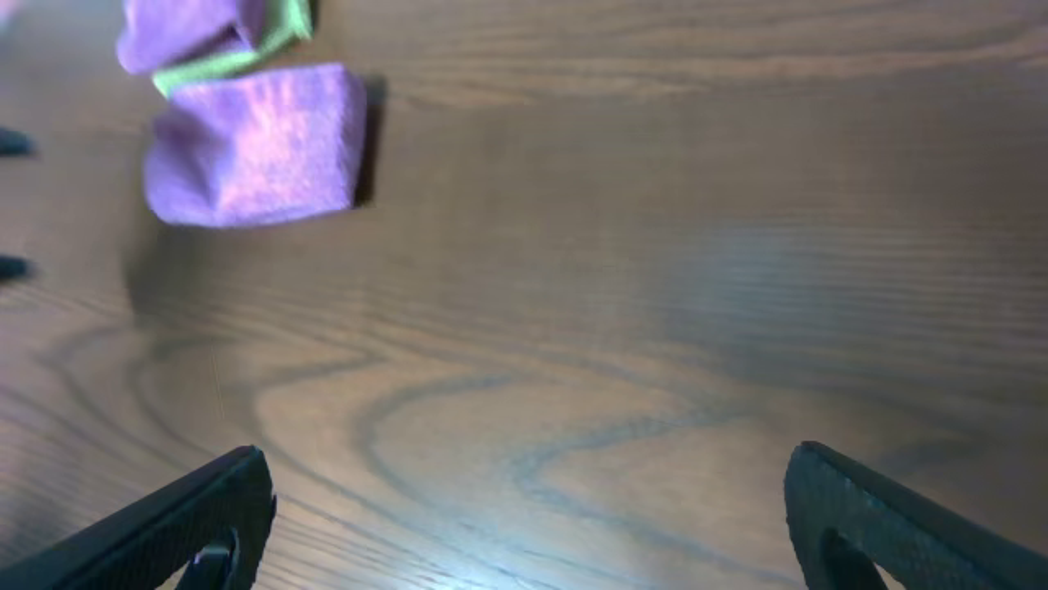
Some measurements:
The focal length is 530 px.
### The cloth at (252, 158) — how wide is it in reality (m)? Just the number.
0.109

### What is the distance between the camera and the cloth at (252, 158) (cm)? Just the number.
36.5

